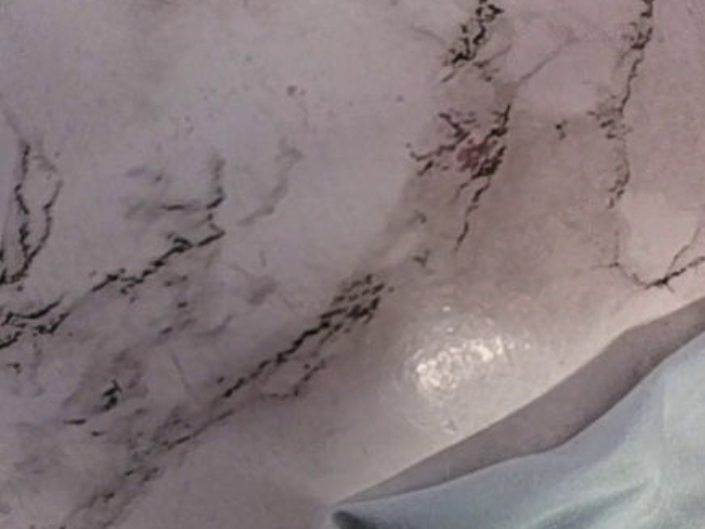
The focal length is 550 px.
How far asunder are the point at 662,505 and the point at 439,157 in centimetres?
9.4

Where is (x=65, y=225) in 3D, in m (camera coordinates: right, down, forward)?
(-0.045, -0.006, 0.078)

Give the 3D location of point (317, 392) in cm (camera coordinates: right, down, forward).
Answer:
(-0.6, 2.1, 8.8)

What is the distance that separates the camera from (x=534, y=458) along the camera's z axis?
3.78 inches

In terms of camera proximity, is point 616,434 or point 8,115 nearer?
point 8,115

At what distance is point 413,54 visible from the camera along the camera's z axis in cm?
8.1

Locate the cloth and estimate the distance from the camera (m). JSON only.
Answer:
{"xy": [628, 473], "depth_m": 0.098}

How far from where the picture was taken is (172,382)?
0.084 meters

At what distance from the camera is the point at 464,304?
90 mm

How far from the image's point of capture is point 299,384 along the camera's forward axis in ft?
0.287

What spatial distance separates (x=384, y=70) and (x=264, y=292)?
0.039 m

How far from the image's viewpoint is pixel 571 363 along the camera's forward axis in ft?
0.311

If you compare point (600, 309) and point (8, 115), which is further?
point (600, 309)

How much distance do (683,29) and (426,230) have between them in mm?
67

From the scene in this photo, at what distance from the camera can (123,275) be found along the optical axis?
0.080 meters

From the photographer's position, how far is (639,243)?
0.305 feet

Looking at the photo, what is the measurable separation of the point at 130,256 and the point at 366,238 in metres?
0.037
